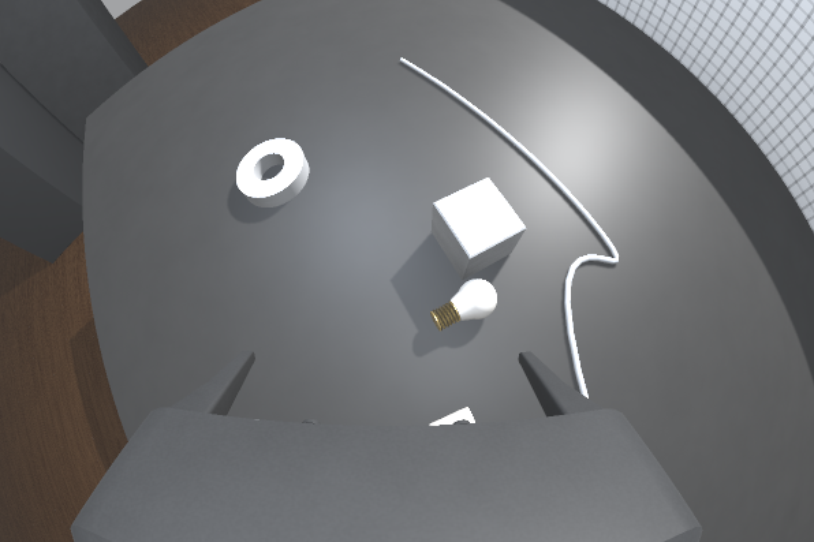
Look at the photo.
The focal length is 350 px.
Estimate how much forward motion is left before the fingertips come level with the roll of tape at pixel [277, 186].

The roll of tape at pixel [277, 186] is 196 millimeters ahead.

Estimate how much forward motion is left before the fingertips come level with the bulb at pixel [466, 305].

The bulb at pixel [466, 305] is 110 millimeters ahead.

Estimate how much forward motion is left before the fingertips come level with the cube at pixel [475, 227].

The cube at pixel [475, 227] is 121 millimeters ahead.

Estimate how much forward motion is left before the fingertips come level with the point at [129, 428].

The point at [129, 428] is 81 millimeters ahead.

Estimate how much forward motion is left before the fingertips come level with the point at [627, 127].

The point at [627, 127] is 243 millimeters ahead.

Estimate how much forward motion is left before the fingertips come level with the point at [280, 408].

The point at [280, 408] is 94 millimeters ahead.

